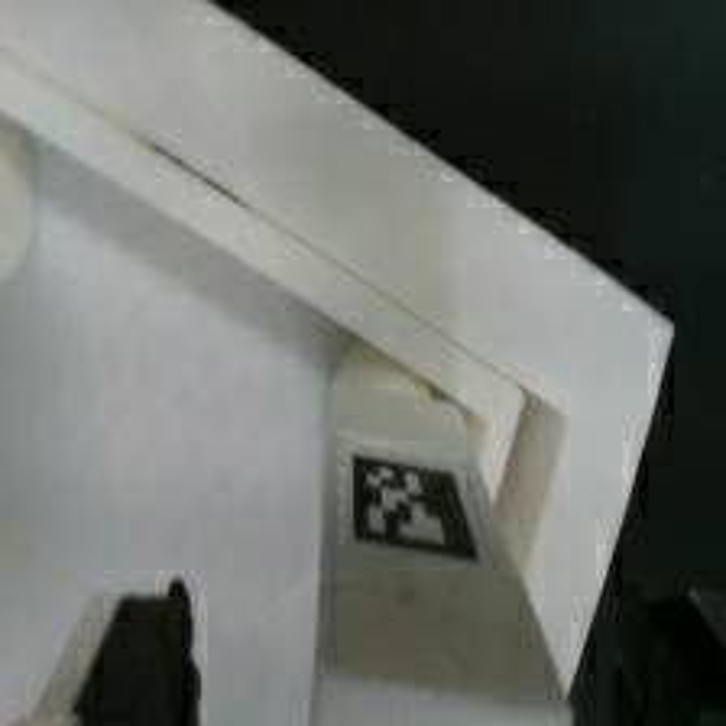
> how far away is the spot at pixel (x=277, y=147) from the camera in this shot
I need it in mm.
112 millimetres
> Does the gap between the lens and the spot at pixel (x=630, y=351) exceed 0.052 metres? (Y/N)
Y
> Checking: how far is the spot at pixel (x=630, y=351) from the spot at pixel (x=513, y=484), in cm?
3.4 centimetres
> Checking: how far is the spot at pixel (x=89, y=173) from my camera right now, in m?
0.136 metres
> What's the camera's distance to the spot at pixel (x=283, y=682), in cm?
16.3 centimetres
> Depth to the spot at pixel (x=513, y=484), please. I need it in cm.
13.9 centimetres
